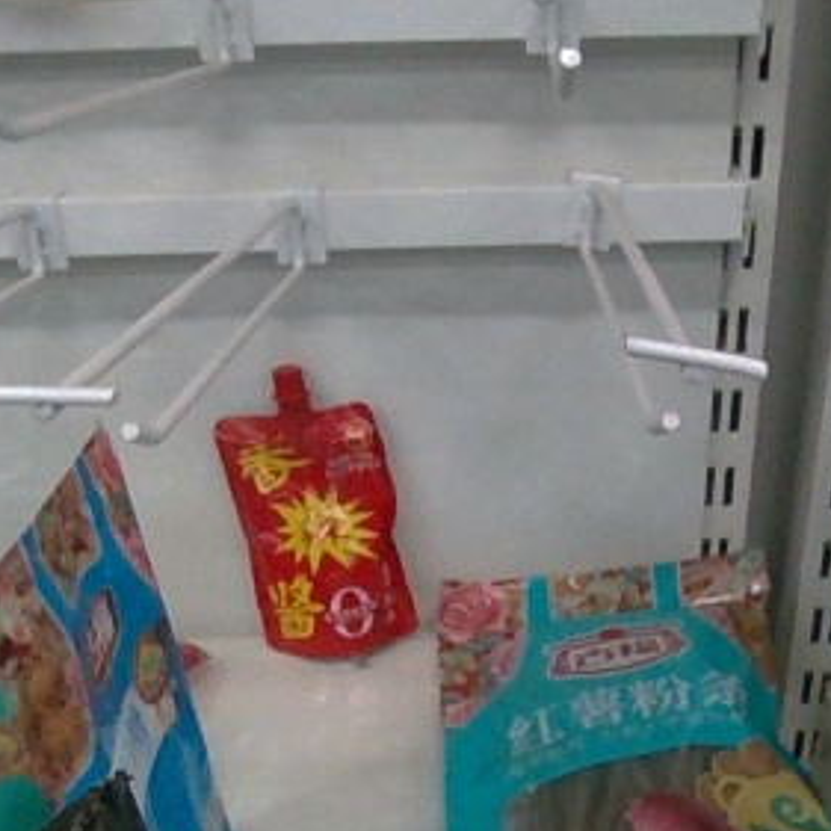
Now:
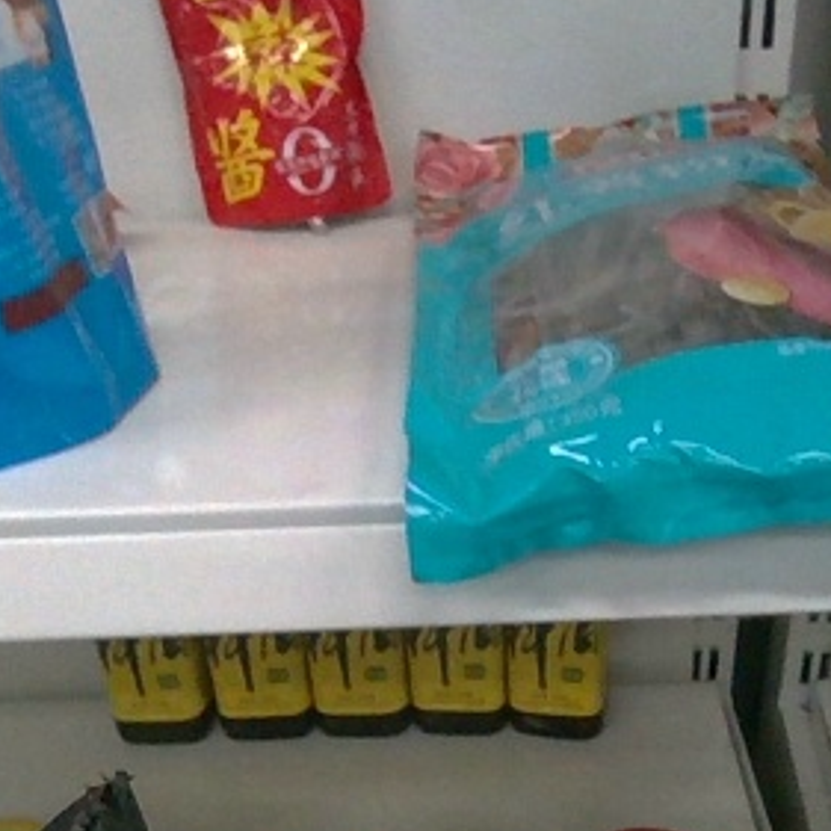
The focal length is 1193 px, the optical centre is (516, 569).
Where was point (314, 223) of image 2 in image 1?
[356, 658]
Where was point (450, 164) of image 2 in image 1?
[467, 603]
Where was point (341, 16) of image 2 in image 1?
[379, 500]
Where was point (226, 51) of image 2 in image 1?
[284, 529]
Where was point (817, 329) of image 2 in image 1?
out of view
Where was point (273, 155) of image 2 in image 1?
[323, 609]
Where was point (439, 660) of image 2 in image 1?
out of view
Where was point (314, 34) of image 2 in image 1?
[357, 513]
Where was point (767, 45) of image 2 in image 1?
[726, 503]
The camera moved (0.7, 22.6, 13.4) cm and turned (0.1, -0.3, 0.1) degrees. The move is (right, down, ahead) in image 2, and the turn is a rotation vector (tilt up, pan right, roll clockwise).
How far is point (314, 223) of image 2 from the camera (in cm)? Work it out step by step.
In image 1: (356, 658)
Lens distortion: small
Corrected for the turn = (356, 658) rotated by (-0.1, 0.3, -0.1) degrees = (362, 660)
Disparity in y = 660 - 223 = 437 px
Pixels from centre = 660 - 569 = 91 px
Depth = (focal length * move down - pixels from centre * move ahead) / disparity = (1193 * 22.6 - 91 * 13.4) / 437 = (26961.8 - 1219.4) / 437 = 25742.4 / 437 = 58.9 cm
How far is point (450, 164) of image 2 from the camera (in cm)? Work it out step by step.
In image 1: (467, 603)
Lens distortion: small
Corrected for the turn = (467, 603) rotated by (-0.1, 0.3, -0.1) degrees = (473, 605)
Disparity in y = 605 - 164 = 441 px
Pixels from centre = 605 - 569 = 36 px
Depth = (focal length * move down - pixels from centre * move ahead) / disparity = (1193 * 22.6 - 36 * 13.4) / 441 = (26961.8 - 482.4) / 441 = 26479.4 / 441 = 60.0 cm
